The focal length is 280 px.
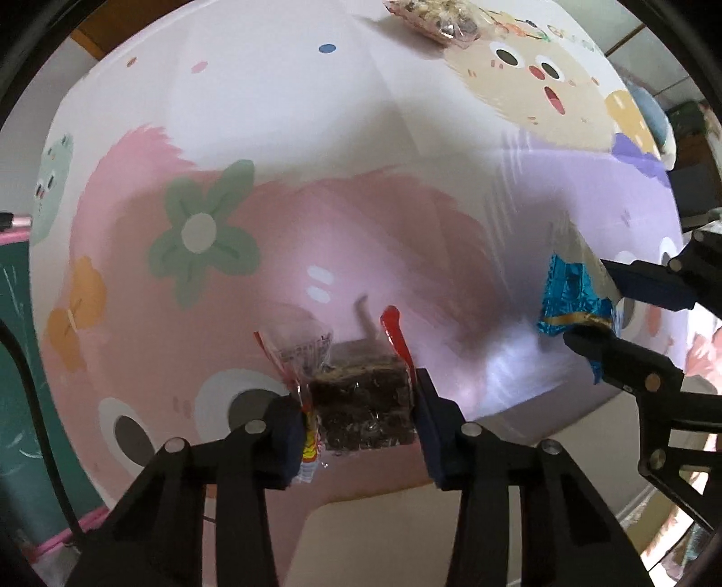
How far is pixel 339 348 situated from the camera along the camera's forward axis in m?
0.13

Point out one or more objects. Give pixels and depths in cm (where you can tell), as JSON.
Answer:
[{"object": "green board", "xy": [13, 421]}, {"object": "dark brown snack", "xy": [363, 406], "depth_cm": 10.5}]

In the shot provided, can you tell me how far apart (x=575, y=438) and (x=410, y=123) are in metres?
0.20

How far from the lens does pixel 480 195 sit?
123 millimetres

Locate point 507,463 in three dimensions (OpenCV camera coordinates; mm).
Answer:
(43, 46, 63)

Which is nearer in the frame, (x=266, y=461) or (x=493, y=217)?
(x=266, y=461)

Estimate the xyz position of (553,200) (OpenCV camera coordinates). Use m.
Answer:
(0.112, -0.061, 0.124)

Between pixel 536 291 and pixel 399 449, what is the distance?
0.11 metres

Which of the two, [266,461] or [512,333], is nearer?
[266,461]

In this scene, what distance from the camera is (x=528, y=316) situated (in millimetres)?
128

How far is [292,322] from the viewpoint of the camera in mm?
125

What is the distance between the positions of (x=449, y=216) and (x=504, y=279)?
0.138 ft

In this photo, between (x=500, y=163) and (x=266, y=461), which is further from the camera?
(x=500, y=163)

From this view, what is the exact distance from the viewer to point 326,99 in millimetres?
117

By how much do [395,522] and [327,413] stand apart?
2.70 inches

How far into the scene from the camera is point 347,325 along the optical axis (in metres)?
0.13

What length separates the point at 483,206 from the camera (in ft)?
0.40

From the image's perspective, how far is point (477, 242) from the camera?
0.408ft
